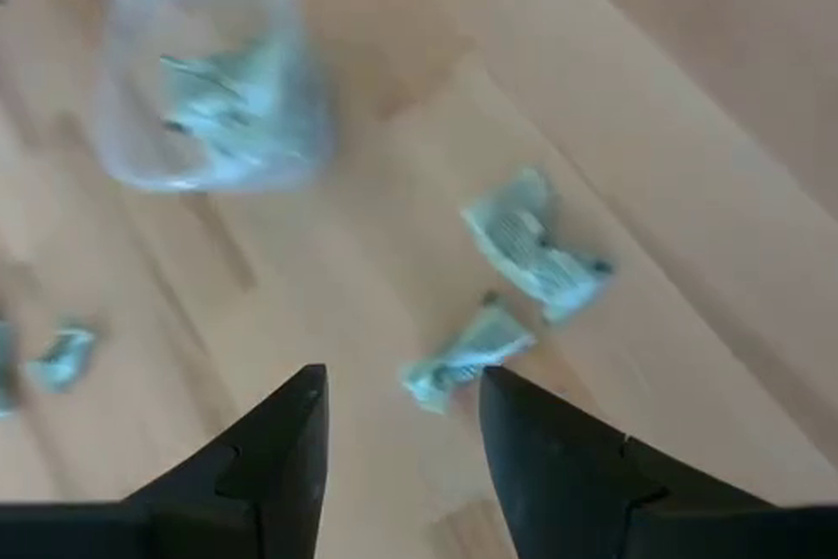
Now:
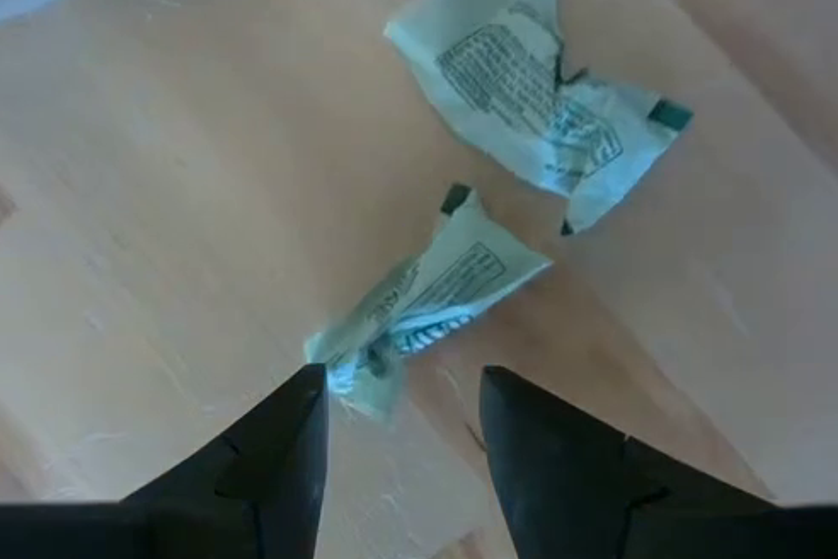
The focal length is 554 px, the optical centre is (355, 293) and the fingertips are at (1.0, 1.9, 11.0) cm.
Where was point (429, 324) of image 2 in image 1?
[469, 364]
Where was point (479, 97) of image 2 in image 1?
[505, 251]
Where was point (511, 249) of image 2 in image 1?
[513, 327]
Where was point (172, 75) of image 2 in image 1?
[351, 224]
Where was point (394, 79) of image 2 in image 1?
[465, 236]
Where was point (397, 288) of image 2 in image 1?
[453, 343]
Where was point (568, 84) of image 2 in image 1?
[548, 249]
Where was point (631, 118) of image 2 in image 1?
[578, 267]
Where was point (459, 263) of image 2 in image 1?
[485, 332]
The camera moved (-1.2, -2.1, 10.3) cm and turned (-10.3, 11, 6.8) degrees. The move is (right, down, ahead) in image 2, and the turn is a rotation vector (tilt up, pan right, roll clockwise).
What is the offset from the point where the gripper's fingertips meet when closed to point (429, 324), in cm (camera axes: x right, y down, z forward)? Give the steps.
Match in image 1: (469, 364)
Lens distortion: small
With the camera's turn undone = (469, 364) rotated by (10.3, -11, -6.8) degrees = (362, 256)
Disparity in y = 256 - 324 = -68 px
Pixels from centre = 256 - 293 = -37 px
Depth = (focal length * move down - pixels from centre * move ahead) / disparity = (554 * (-2.1) - (-37) * 10.3) / (-68) = (-1163.4 - (-381.1)) / (-68) = -782.3 / (-68) = 11.5 cm
Right of the camera = (x - centre x) * depth / focal length = (429 - 355) * 11.5 / 554 = 1.5 cm
Down from the camera = (y - centre y) * depth / focal length = (324 - 293) * 11.5 / 554 = 0.6 cm
From the fingertips = (right, down, depth) - fingertips = (1.5, 0.6, 11.5) - (1.0, 1.9, 11.0) = (0.5, -1.3, 0.5) cm
Would the fingertips close on that exact spot? maybe
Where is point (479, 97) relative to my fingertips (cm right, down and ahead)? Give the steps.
Match in image 1: (505, 251)
Lens distortion: small
With the camera's turn undone = (505, 251) rotated by (10.3, -11, -6.8) degrees = (386, 140)
Disparity in x = 386 - 479 = -93 px
Pixels from centre = 386 - 355 = 31 px
Depth = (focal length * move right - pixels from centre * move ahead) / disparity = (554 * (-1.2) - 31 * 10.3) / (-93) = (-664.8 - 319.3) / (-93) = -984.1 / (-93) = 10.6 cm
Right of the camera = (x - centre x) * depth / focal length = (479 - 355) * 10.6 / 554 = 2.4 cm
Down from the camera = (y - centre y) * depth / focal length = (97 - 293) * 10.6 / 554 = -3.8 cm
From the fingertips = (right, down, depth) - fingertips = (2.4, -3.8, 10.6) - (1.0, 1.9, 11.0) = (1.4, -5.7, -0.4) cm
Would the fingertips close on that exact spot? no
